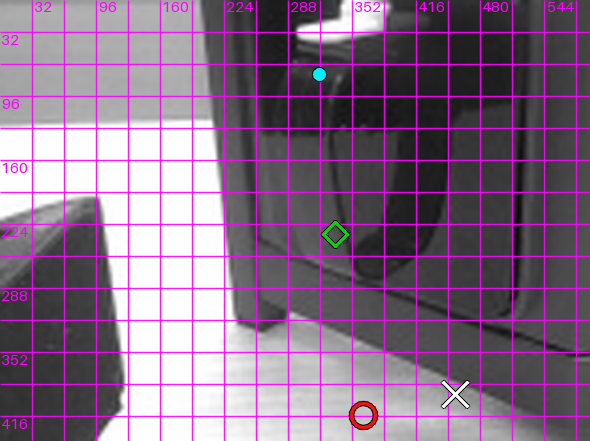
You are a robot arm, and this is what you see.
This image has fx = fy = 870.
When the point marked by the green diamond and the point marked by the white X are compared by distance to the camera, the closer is the point marked by the green diamond.
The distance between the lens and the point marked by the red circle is 0.213 m.
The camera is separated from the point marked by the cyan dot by 0.164 m.
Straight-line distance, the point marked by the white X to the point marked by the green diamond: 0.068 m.
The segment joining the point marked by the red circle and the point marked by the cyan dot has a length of 0.090 m.
